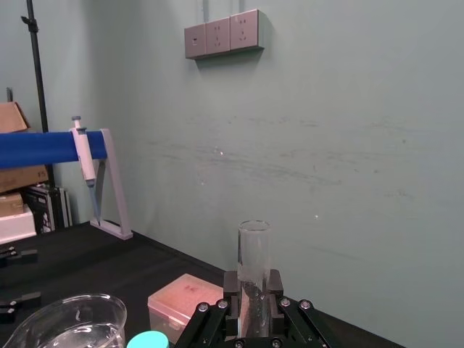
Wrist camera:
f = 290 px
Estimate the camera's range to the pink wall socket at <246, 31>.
28.8 inches
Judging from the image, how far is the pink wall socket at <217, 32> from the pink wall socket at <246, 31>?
4.0 inches
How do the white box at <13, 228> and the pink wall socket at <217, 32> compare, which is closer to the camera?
The pink wall socket
